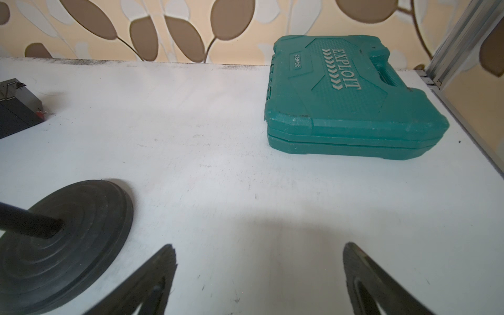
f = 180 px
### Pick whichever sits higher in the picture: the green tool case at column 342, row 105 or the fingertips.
the green tool case at column 342, row 105

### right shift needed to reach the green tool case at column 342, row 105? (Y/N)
Y

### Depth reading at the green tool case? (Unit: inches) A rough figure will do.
8

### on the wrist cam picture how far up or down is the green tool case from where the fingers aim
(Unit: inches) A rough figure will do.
up 2

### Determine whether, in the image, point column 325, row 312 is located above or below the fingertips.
below

